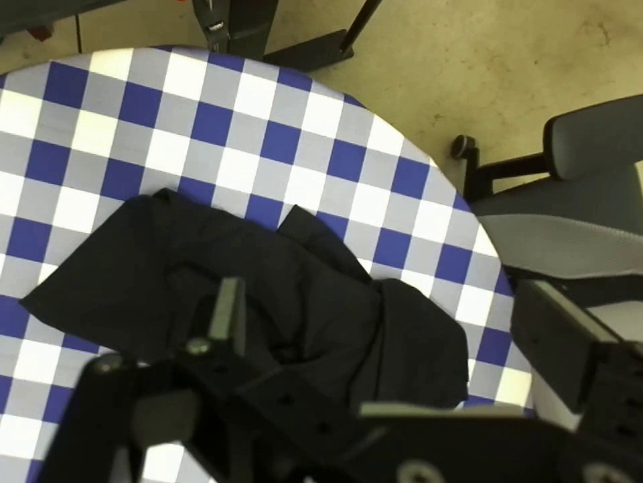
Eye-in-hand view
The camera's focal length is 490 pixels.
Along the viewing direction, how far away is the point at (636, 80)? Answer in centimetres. 151.3 cm
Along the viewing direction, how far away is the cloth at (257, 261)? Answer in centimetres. 56.5 cm
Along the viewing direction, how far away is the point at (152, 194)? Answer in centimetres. 55.1 cm
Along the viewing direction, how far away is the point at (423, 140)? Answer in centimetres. 141.4 cm
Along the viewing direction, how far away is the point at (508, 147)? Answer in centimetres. 146.3 cm
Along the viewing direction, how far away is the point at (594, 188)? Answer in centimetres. 96.7 cm
